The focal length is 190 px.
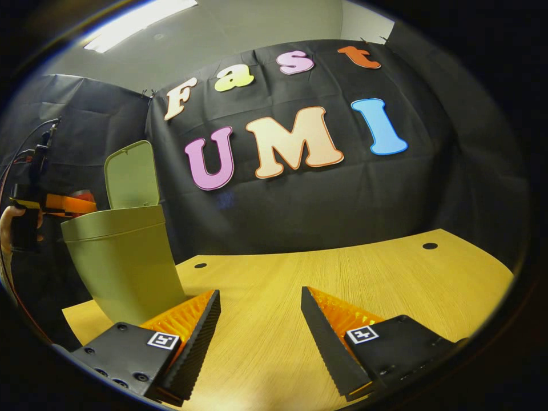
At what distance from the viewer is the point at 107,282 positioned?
183 millimetres

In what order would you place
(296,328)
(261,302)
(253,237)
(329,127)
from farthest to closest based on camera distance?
(253,237) → (329,127) → (261,302) → (296,328)

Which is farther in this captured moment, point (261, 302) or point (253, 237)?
point (253, 237)

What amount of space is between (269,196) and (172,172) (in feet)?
1.931

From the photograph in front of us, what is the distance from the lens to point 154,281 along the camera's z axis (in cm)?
27.1

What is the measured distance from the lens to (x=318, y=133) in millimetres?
696

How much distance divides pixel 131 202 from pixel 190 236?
0.597 m

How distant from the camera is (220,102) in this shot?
32.47 inches

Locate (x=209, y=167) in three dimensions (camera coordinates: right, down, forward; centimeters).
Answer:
(-30.1, -21.3, 85.0)

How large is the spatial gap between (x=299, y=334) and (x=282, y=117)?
83.4 centimetres

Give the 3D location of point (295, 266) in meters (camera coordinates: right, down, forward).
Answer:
(0.075, 0.220, 0.578)

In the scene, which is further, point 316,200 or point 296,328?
point 316,200

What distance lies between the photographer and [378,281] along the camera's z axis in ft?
1.190

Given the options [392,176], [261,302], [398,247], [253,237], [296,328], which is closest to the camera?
[296,328]

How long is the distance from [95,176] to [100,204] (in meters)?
0.188

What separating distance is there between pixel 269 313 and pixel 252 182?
0.595 metres

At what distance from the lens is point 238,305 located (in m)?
0.369

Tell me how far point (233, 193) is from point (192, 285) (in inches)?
18.73

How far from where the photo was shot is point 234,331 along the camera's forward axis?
263mm

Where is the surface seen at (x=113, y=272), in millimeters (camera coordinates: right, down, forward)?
(-246, 111, 191)

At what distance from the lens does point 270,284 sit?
1.527 feet

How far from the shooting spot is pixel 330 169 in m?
0.690
